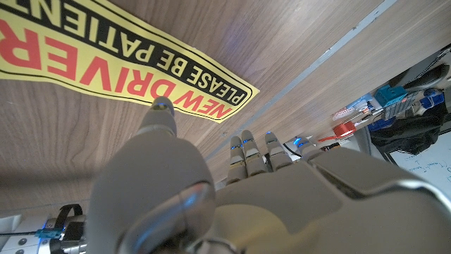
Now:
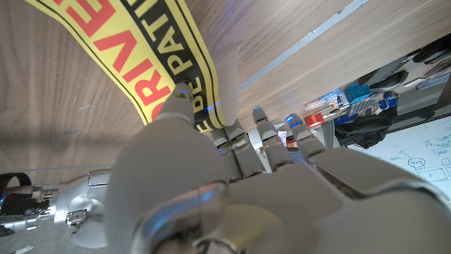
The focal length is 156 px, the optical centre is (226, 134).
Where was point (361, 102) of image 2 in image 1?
[397, 104]
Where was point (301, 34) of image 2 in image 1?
[319, 53]
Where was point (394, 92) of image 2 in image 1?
[436, 87]
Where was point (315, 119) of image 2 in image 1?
[345, 128]
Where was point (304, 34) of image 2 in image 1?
[321, 52]
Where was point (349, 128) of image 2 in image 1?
[388, 134]
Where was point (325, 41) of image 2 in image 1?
[344, 54]
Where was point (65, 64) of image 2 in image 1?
[127, 109]
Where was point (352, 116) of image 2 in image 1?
[390, 120]
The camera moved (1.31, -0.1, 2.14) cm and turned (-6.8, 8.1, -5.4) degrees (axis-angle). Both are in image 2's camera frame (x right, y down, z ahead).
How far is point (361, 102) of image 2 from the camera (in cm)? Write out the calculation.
In image 1: (397, 104)
Lens distortion: small
Corrected for the turn = (397, 104) rotated by (6.8, -8.1, 5.4) degrees = (360, 103)
Parallax in x = 360 - 361 = -1 px, too small to triangulate
Depth by eye: about 76.6 cm
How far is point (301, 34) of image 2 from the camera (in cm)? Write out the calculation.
In image 1: (319, 53)
Lens distortion: small, but non-square pixels can throw off triangulation
Depth by eye: about 21.3 cm
